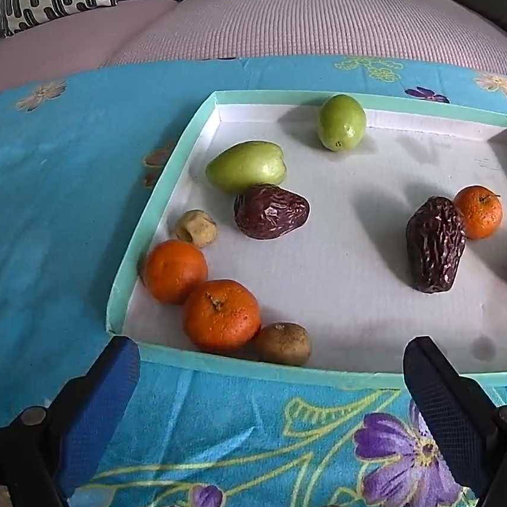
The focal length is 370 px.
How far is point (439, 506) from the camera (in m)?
0.12
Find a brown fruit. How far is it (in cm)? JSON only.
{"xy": [434, 231], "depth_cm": 19.2}
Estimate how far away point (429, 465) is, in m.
0.14
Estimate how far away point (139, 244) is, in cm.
20.6
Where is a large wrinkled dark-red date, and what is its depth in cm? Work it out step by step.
Location: (269, 212)
Edge pixels: (234, 211), (309, 211)
Apparent size = 309 - 234 = 75 px
Physical size ≈ 4.5 cm
Depth = focal length × physical size / apparent size = 370 × 4.5 / 75 = 22.2 cm
